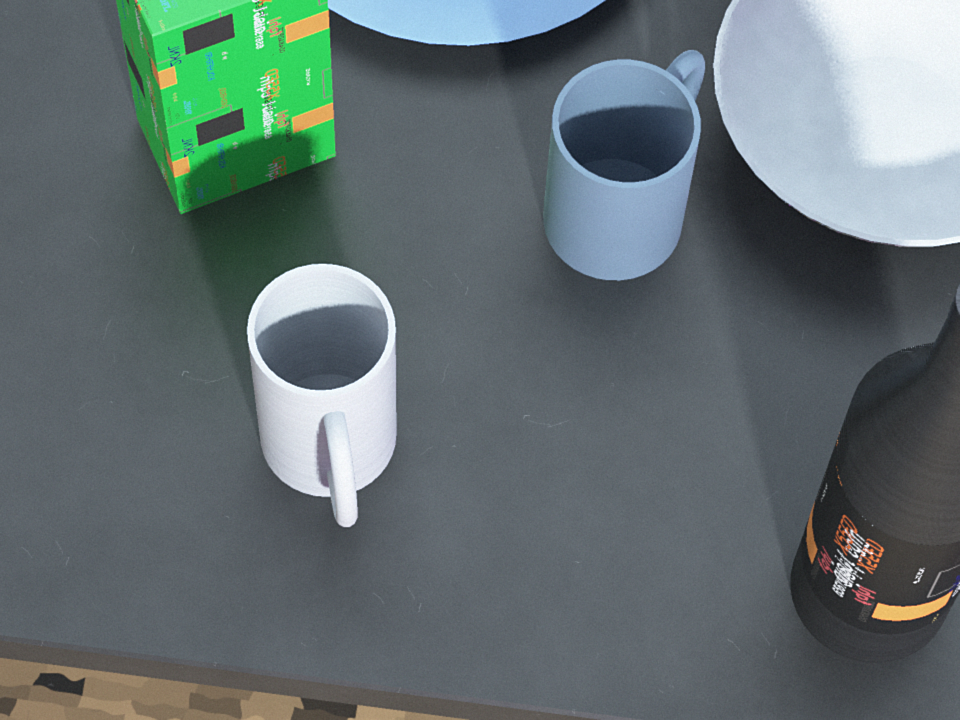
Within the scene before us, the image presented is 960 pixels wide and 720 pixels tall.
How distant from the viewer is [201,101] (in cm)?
126.3

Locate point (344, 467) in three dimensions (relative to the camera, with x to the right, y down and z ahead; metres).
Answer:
(-0.060, 0.048, 1.190)

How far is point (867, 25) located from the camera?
1.397 m

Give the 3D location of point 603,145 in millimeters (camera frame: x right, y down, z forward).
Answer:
(62, -108, 1350)

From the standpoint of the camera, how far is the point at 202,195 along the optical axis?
4.398ft

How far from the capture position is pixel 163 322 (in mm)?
1322

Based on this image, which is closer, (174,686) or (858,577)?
(858,577)

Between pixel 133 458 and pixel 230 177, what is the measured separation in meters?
0.152

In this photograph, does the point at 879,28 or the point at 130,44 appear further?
the point at 879,28

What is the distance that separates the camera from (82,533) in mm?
1273

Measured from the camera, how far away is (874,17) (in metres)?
1.396

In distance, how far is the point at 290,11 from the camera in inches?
48.37

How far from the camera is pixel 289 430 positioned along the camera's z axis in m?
1.223

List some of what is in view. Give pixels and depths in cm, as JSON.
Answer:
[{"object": "mug", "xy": [325, 351], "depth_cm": 128.4}]

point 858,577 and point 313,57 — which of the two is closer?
point 858,577

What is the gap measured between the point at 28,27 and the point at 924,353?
0.553 meters

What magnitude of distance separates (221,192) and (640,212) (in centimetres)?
21.8

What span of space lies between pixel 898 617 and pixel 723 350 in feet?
0.608
